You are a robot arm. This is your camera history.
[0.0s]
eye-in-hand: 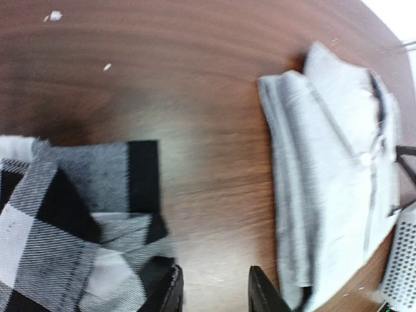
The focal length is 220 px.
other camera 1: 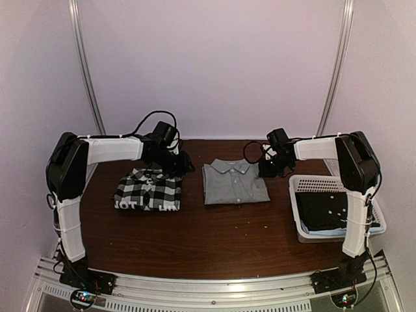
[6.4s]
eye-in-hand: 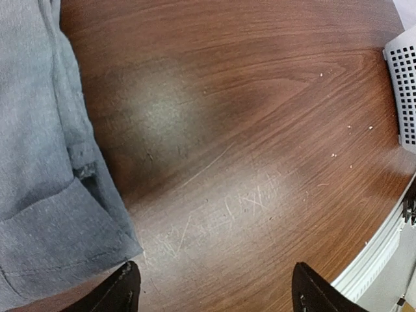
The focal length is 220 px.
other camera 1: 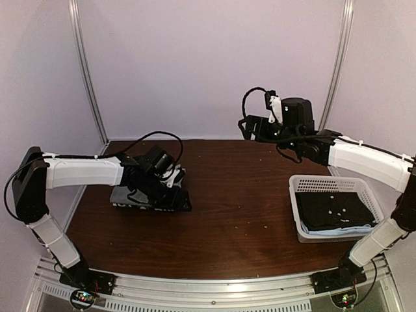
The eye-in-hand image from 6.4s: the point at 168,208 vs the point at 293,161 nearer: The point at 168,208.
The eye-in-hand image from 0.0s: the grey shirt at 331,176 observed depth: 15.0 cm.
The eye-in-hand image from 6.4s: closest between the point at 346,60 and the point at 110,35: The point at 110,35.
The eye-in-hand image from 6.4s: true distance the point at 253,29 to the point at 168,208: 16.9 cm.
